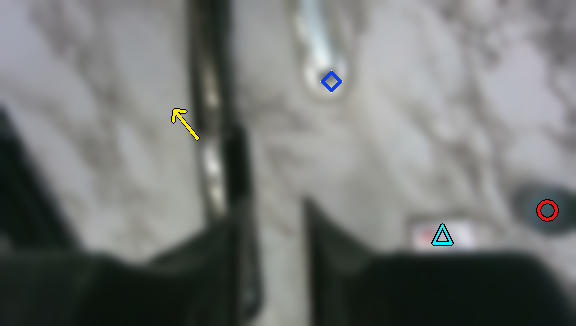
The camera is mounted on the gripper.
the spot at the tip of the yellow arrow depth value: 24cm.
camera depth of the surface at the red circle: 18cm.
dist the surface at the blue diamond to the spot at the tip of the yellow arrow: 13cm.
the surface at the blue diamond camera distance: 21cm.
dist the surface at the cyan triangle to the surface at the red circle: 6cm.
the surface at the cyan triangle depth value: 20cm.
